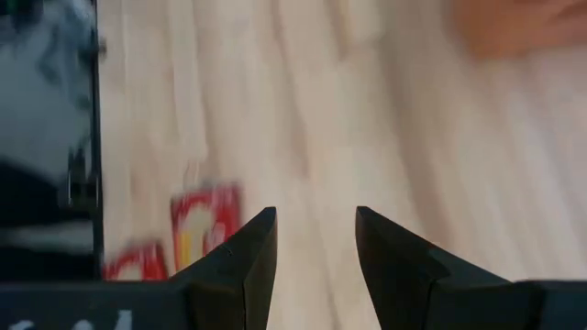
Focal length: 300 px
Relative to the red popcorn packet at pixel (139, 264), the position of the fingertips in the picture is higher.
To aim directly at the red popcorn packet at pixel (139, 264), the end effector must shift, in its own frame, down.
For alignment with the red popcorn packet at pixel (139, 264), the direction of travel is left.
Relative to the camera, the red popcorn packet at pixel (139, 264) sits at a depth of 41 centimeters.
